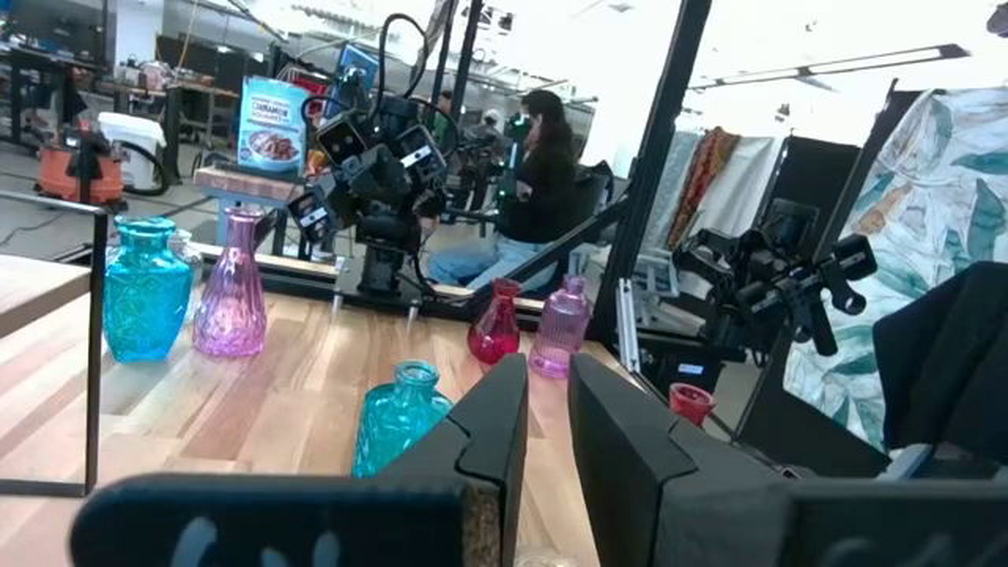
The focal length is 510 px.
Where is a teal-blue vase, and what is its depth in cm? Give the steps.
Location: (148, 277)
Edge pixels: (145, 359), (150, 217)
Span in pixels = √((150 - 145)² + (359 - 217)²) = 142 px
Physical span ≈ 13.0 cm
Depth = focal length × physical span / span in pixels = 510 × 13.0 / 142 = 46.7 cm
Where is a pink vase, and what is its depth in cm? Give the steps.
Location: (229, 328)
Edge pixels: (229, 208), (229, 355)
Span in pixels = 355 - 208 = 147 px
Physical span ≈ 14.6 cm
Depth = focal length × physical span / span in pixels = 510 × 14.6 / 147 = 50.7 cm
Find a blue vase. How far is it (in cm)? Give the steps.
Location: (403, 410)
Edge pixels: (355, 450), (438, 376)
Span in pixels = √((438 - 355)² + (450 - 376)²) = 111 px
Physical span ≈ 7.7 cm
Depth = focal length × physical span / span in pixels = 510 × 7.7 / 111 = 35.4 cm
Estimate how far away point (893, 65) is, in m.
2.444
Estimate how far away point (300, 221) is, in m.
0.584
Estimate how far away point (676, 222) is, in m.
5.401
